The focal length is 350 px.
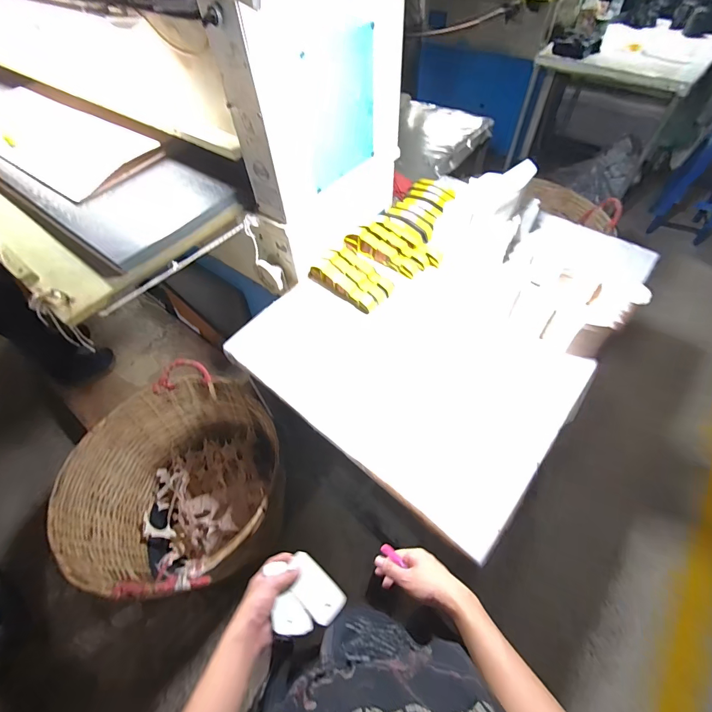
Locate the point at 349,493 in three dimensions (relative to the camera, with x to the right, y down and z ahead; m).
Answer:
(-0.026, 0.558, 1.431)

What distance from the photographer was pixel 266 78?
0.625 m

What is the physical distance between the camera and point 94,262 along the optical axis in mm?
760

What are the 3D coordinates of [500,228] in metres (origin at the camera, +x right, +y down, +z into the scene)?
(0.399, -0.352, 0.972)

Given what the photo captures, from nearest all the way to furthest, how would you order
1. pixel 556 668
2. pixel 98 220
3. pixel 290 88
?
pixel 290 88 → pixel 98 220 → pixel 556 668

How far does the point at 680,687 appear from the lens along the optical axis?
114.3 cm

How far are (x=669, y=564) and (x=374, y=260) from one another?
5.017 feet

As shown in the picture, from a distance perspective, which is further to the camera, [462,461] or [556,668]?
[556,668]

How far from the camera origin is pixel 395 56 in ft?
2.824

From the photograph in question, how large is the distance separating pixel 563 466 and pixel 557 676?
65.2 centimetres

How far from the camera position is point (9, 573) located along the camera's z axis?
1387 millimetres

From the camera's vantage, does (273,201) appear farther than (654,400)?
No

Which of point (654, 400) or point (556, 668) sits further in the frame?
point (654, 400)

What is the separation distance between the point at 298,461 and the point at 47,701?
1.097 metres

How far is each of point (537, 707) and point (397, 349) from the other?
2.170ft

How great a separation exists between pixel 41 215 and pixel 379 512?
4.596 ft

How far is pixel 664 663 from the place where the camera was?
1.167m

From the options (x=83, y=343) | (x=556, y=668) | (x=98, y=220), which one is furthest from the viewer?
(x=556, y=668)

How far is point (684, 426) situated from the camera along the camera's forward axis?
1661 mm

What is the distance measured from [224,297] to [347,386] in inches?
29.84

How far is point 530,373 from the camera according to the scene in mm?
837

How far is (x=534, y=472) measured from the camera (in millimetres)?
673

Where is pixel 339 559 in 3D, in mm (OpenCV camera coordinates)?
(-62, 781, 1349)
